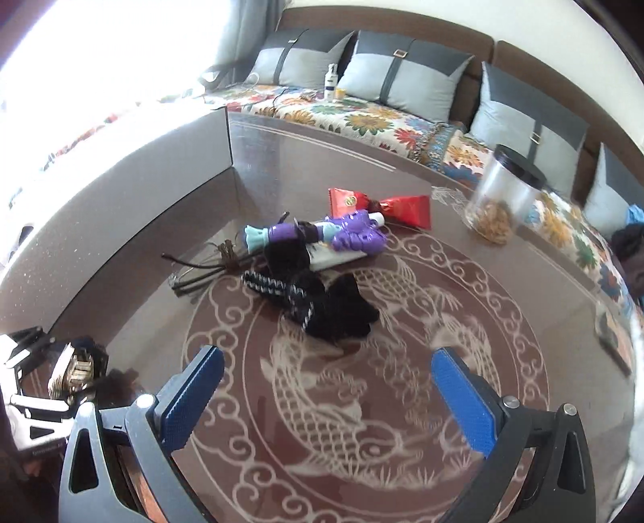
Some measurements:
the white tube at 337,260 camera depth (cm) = 22.4
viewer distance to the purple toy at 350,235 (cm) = 21.6
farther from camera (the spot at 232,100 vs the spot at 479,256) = spot at 232,100
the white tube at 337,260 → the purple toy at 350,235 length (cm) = 2.6
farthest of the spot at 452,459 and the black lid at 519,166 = black lid at 519,166
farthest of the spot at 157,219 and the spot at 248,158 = spot at 248,158
